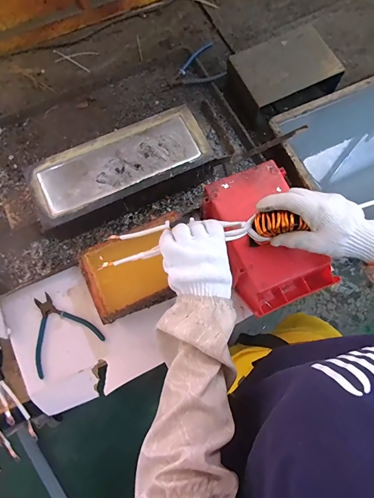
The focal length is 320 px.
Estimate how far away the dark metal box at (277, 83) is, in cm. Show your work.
Opposite edges: (229, 102), (329, 48)
Actual span ≈ 25.4 cm
Span in the image = √((329 − 229)² + (102 − 48)²) = 114 px
Depth = focal length × actual span / span in the image = 320 × 25.4 / 114 = 71.3 cm
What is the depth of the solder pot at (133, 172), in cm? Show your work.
Opposite edges: (36, 203), (201, 127)
Actual span ≈ 36.3 cm
Span in the image = √((201 − 36)² + (203 − 127)²) = 182 px
Depth = focal length × actual span / span in the image = 320 × 36.3 / 182 = 63.8 cm
